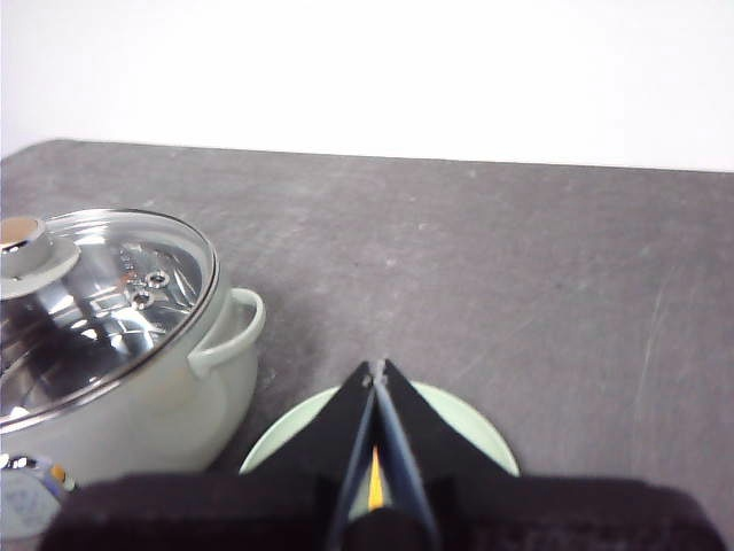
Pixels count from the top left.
distance from camera to the point at (512,148): 76 cm
the point at (283,528) camera range: 5 cm
the point at (138,103) camera distance: 93 cm
the point at (225,378) range from camera: 37 cm
camera proximity the point at (544,439) vs the point at (476,18): the point at (544,439)
measured distance the point at (544,439) to the point at (544,260): 23 cm
distance from the point at (138,103) to the point at (512,148): 66 cm
camera-to-point at (544,260) distance: 58 cm
